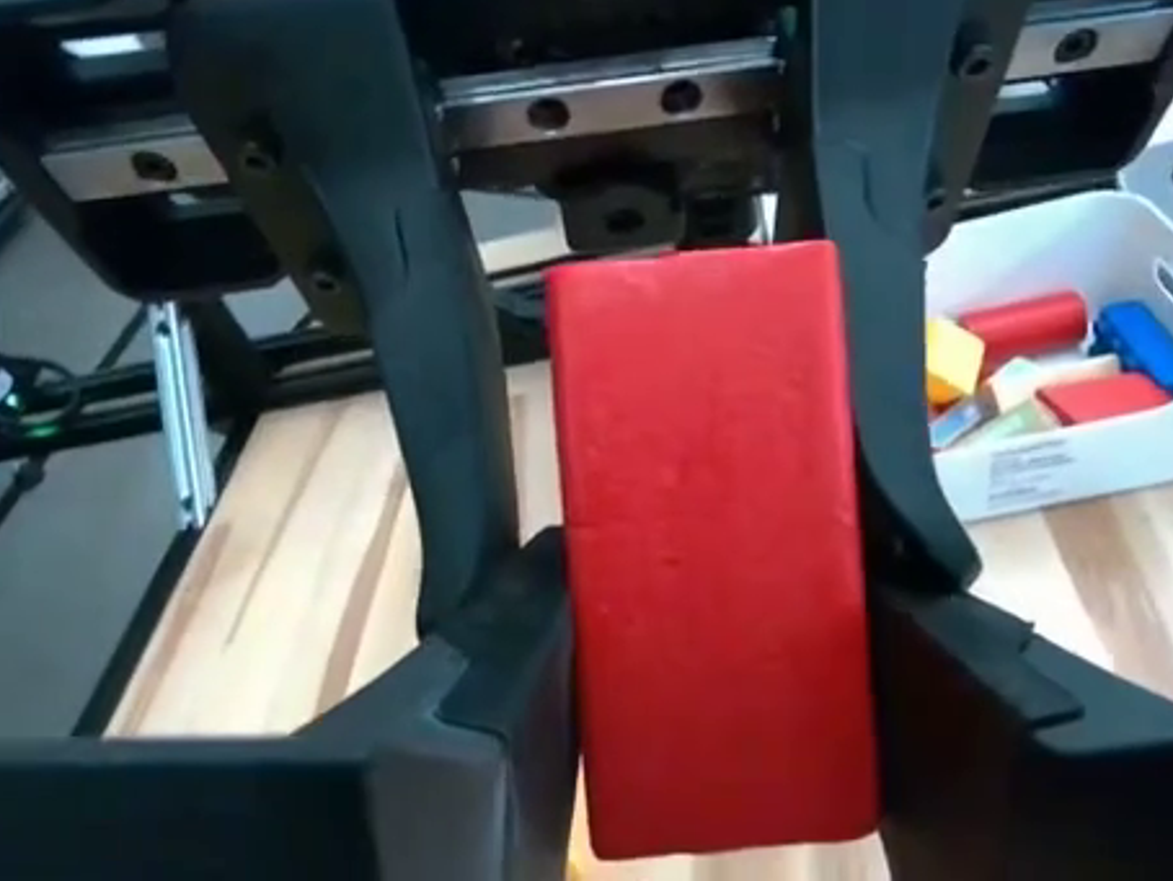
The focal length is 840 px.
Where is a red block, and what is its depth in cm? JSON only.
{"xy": [696, 337], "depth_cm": 8.1}
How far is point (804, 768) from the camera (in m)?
0.082
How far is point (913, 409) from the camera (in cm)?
8.9
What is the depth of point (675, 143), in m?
0.127
